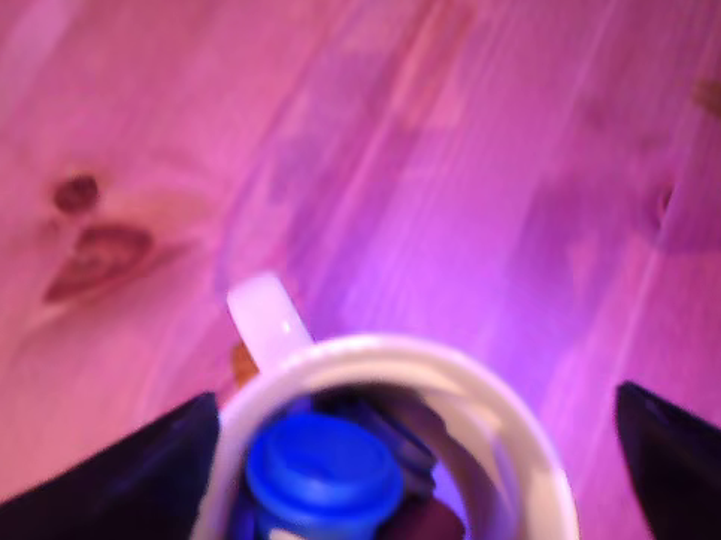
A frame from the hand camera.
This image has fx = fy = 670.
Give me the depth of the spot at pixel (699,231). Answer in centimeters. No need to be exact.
24 cm

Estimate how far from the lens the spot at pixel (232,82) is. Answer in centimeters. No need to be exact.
25 cm

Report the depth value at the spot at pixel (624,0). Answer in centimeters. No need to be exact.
27 cm

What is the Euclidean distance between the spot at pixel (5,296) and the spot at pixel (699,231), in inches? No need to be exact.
10 in

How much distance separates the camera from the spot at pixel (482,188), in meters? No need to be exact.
0.24 m

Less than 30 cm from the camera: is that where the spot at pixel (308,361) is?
yes

